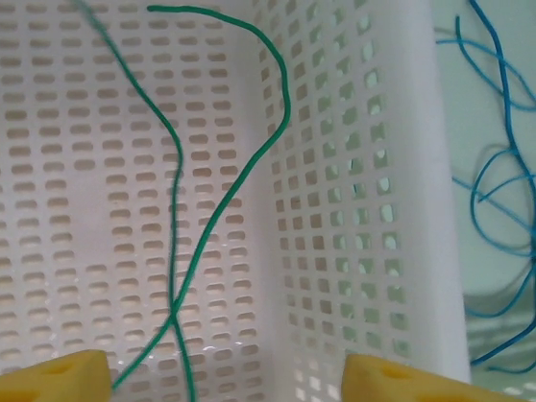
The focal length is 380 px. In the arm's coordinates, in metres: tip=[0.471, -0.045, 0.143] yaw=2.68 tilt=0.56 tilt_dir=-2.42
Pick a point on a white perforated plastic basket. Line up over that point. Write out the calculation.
White perforated plastic basket: pixel (354, 241)
Going straight down, the gripper lands at: (177, 307)
Gap right in the image ≈ 0.068 m
Gap up in the image ≈ 0.035 m
Image right, in the arm's axes = (cos(yaw), sin(yaw)) = (cos(2.68), sin(2.68)) = (-0.895, 0.445)
Image up, in the arm's axes = (-sin(yaw), cos(yaw)) = (-0.445, -0.895)
Move = gap right × image right + gap up × image up = 0.068 × (-0.895, 0.445) + 0.035 × (-0.445, -0.895) = (-0.076, -0.001) m
Goal = tip + move = (0.471, -0.045) + (-0.076, -0.001) = (0.395, -0.046) m
Distance to move = √((-0.076)² + (-0.001)²) = 0.076 m
Lined up to begin with (within 0.02 m)? 0.076 ≥ 0.02, so no
